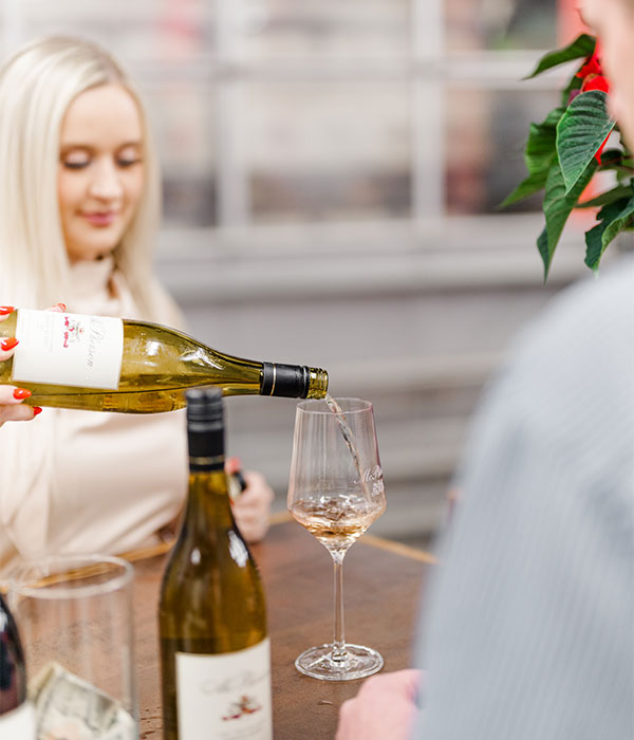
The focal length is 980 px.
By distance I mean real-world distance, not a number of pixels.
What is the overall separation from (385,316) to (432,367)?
208mm

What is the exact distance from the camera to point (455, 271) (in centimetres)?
296

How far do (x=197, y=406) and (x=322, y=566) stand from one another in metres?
0.65

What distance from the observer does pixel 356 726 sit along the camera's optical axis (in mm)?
638

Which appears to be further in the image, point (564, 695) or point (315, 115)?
point (315, 115)

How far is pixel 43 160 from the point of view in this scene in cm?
142

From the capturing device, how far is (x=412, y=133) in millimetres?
2891

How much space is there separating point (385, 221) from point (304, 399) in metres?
1.99

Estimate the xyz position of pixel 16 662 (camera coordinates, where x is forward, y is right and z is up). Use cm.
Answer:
(61, -19, -18)

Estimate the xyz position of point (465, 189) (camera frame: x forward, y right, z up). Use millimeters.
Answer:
(2992, 454, 551)

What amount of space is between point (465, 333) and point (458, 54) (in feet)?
2.71

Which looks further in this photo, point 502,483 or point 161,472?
point 161,472

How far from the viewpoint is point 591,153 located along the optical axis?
0.83 meters

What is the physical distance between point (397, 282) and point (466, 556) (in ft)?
8.35

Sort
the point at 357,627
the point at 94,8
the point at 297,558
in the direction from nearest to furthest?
1. the point at 357,627
2. the point at 297,558
3. the point at 94,8

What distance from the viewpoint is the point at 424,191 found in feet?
9.66

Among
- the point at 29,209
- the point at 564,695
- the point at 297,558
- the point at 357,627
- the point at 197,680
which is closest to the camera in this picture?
the point at 564,695

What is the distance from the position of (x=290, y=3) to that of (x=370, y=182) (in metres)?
0.54

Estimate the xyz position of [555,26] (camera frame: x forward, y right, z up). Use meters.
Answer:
(2.89, 0.70, 1.01)

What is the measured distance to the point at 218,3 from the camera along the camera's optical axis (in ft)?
8.75

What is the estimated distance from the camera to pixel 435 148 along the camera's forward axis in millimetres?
2908

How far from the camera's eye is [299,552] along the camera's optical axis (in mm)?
1241

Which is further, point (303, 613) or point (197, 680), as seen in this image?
point (303, 613)
